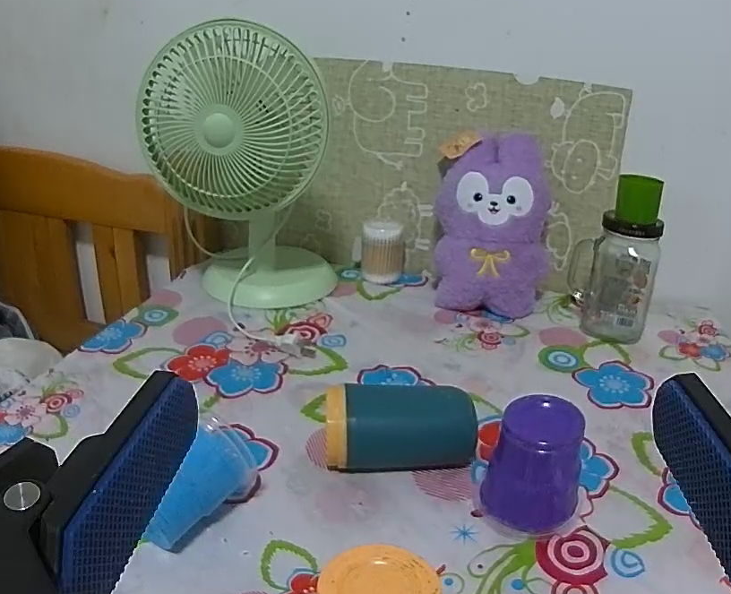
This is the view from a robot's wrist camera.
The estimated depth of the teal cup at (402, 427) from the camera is 0.382 meters.
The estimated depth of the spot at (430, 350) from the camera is 0.571 meters.
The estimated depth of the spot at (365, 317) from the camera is 0.639 meters.
